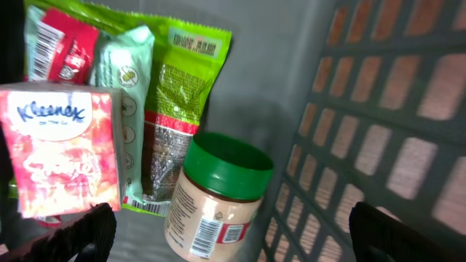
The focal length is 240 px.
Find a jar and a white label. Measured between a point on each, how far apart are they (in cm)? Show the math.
Jar: pixel (226, 174), depth ≈ 15.3 cm
White label: pixel (51, 115), depth ≈ 12.1 cm
Offset in the image plane ≈ 9.7 cm
Depth offset = 15.3 - 12.1 = 3.2 cm
Distance = √(offset in the image plane² + depth offset²) = √(9.7² + 3.2²) = 10.2 cm
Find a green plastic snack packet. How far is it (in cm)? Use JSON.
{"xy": [191, 46], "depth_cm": 18.2}
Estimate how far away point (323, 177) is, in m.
0.159
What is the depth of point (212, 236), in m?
0.163
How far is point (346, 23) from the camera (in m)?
0.160
